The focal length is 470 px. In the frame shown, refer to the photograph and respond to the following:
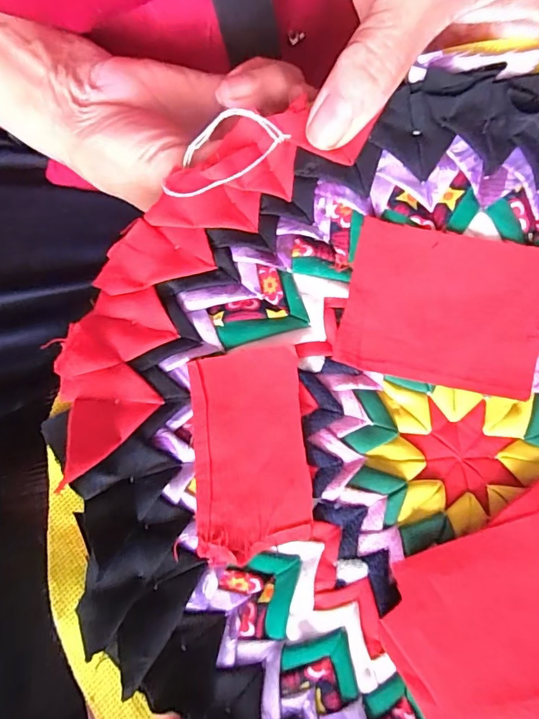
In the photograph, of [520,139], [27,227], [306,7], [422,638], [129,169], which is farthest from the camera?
[27,227]

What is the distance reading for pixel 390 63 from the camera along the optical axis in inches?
6.27

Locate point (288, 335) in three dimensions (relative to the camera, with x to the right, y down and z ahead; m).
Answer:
(0.007, -0.009, 0.174)

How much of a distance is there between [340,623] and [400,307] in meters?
0.112

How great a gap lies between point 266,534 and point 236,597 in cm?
2.3

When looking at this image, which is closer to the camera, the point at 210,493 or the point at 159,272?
the point at 210,493

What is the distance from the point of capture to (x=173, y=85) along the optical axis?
22.7 cm

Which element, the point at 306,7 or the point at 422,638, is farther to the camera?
the point at 306,7

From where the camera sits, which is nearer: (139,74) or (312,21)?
(139,74)

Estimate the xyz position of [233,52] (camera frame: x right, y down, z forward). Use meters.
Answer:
(-0.020, -0.174, 0.265)

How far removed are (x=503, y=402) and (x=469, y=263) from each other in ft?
0.172

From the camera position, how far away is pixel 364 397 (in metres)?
0.171

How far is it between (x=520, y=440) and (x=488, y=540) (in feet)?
0.127

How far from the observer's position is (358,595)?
15.7cm

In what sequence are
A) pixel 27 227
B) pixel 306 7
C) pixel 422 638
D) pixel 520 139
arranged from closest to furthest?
pixel 422 638, pixel 520 139, pixel 306 7, pixel 27 227

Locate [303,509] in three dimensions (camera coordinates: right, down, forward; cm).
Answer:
(1.2, 5.1, 16.1)

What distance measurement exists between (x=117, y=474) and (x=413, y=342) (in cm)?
11.6

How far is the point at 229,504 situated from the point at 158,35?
9.82 inches

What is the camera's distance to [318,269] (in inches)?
6.96

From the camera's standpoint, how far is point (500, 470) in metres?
0.170

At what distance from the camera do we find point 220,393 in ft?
0.567

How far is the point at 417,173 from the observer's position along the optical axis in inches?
6.80

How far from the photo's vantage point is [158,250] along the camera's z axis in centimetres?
18.7
